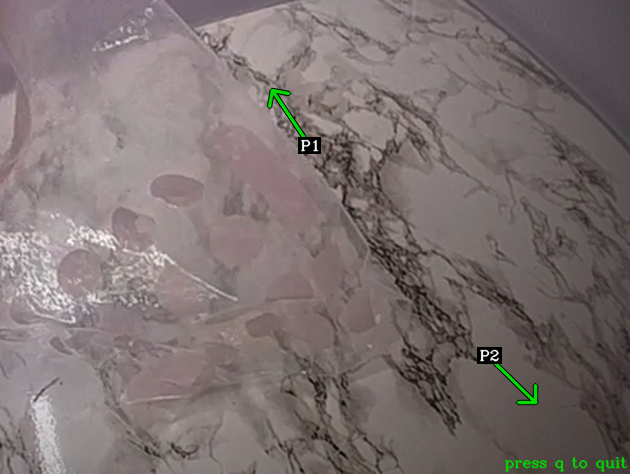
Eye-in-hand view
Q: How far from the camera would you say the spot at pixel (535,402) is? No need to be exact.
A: Roughly 34 cm.
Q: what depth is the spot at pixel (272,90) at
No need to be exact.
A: 54 cm, roughly.
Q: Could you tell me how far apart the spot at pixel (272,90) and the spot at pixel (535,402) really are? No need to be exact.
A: Best guess: 39 cm.
